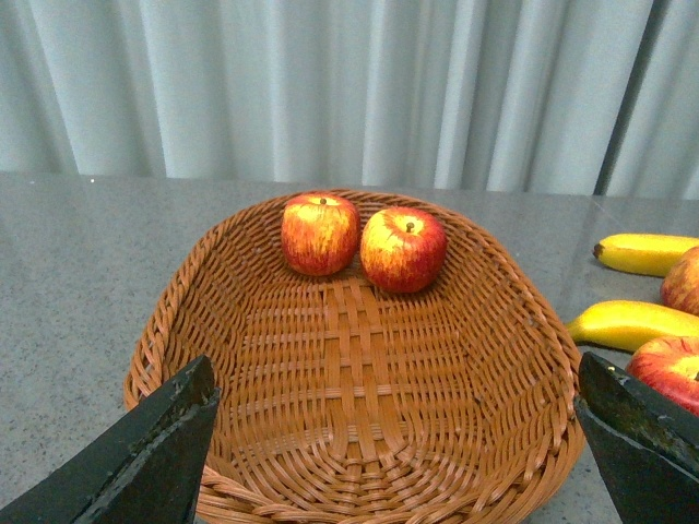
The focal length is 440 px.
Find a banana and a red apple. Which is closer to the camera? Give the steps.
Banana: at (644, 253), depth ~ 43.4 cm
Red apple: at (319, 221), depth ~ 35.8 cm
Depths: 35.8 < 43.4
Closer to the camera: red apple
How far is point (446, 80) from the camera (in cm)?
60.0
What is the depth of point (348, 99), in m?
0.633
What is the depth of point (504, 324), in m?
0.292
